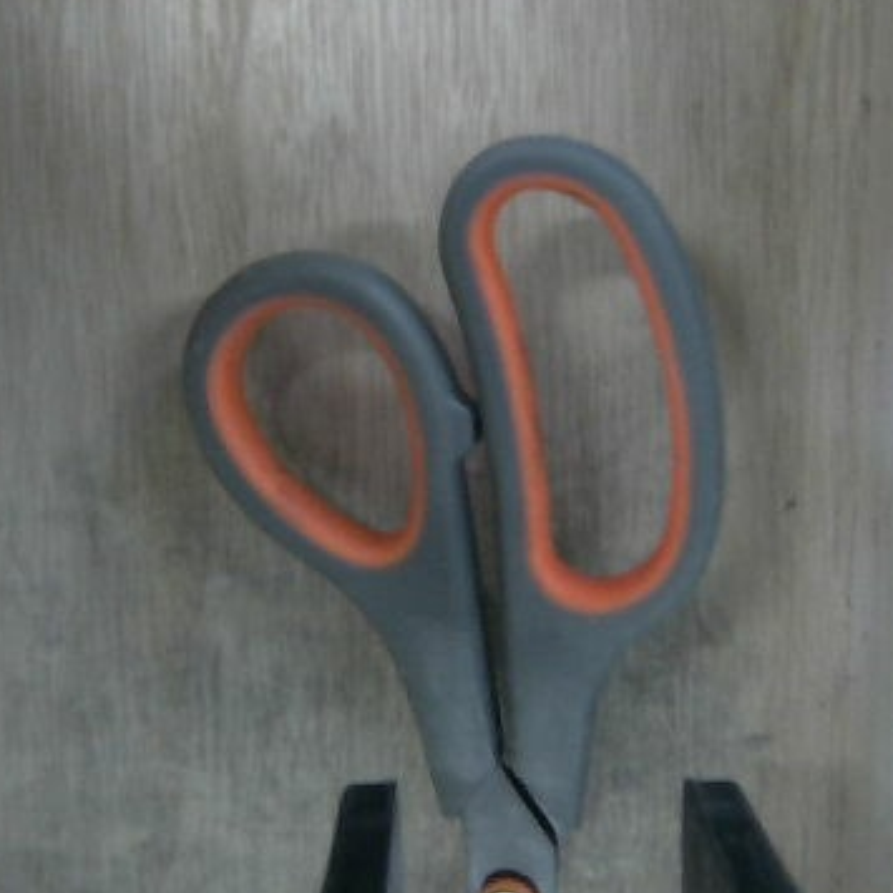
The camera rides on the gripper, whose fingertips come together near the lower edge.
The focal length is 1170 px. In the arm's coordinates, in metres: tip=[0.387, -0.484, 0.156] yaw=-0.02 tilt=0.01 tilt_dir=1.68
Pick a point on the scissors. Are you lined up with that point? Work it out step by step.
Scissors: at (506, 758)
Going straight down, the gripper lands at: (525, 753)
Error right in the picture ≈ -0.003 m
Error up in the picture ≈ 0.000 m
Picture right, in the arm's axes = (cos(yaw), sin(yaw)) = (cos(-0.02), sin(-0.02)) = (1.000, -0.020)
Picture up, in the arm's axes = (-sin(yaw), cos(yaw)) = (0.020, 1.000)
Move = error right · picture right + error up · picture up = -0.003 · (1.000, -0.020) + 0.000 · (0.020, 1.000) = (-0.003, 0.000) m
Goal = tip + move = (0.387, -0.484) + (-0.003, 0.000) = (0.384, -0.484) m
Distance to move = √((-0.003)² + 0.000²) = 0.003 m
Lined up (within 0.02 m)? 0.003 < 0.02, so yes
